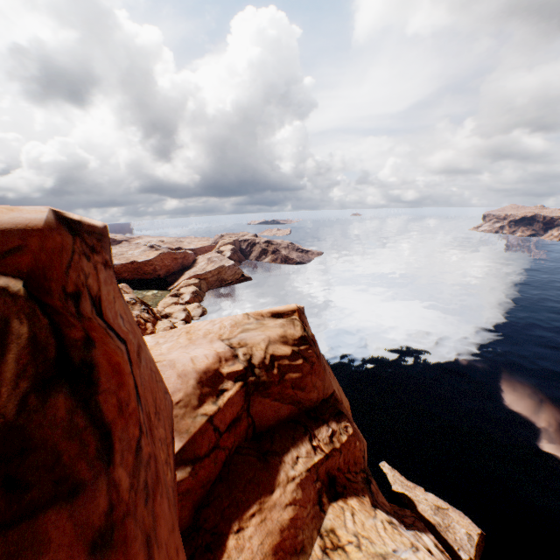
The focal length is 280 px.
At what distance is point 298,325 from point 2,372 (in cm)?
1922

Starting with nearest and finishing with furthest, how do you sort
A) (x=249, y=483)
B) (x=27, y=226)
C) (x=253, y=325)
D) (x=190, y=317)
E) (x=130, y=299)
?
1. (x=27, y=226)
2. (x=249, y=483)
3. (x=253, y=325)
4. (x=130, y=299)
5. (x=190, y=317)

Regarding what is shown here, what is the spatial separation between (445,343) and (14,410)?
62281mm

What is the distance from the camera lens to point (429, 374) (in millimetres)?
44812

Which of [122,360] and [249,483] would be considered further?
[249,483]

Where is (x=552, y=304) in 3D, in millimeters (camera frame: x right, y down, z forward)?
(66255, 6062, 68062)

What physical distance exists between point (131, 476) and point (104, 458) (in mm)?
678

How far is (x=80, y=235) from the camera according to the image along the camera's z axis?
4824mm

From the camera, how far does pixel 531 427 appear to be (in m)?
34.2

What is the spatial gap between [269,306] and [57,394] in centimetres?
7251

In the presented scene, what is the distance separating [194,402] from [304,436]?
648 cm

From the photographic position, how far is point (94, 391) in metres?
3.10

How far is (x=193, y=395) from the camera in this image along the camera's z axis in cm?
1365

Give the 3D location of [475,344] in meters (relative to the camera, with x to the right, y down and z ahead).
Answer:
(36.78, 12.09, 52.66)

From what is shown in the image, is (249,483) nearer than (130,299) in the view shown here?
Yes

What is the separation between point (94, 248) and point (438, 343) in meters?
60.4

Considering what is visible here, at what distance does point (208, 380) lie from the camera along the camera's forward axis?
14.6 m

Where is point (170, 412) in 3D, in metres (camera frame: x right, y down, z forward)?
(-3.20, 3.87, 8.16)

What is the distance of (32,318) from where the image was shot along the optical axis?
2.87 metres

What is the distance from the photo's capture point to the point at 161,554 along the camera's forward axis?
3.50 metres

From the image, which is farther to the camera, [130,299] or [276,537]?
[130,299]

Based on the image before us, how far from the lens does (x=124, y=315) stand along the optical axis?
19.2ft

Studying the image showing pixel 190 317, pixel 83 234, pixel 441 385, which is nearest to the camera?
pixel 83 234
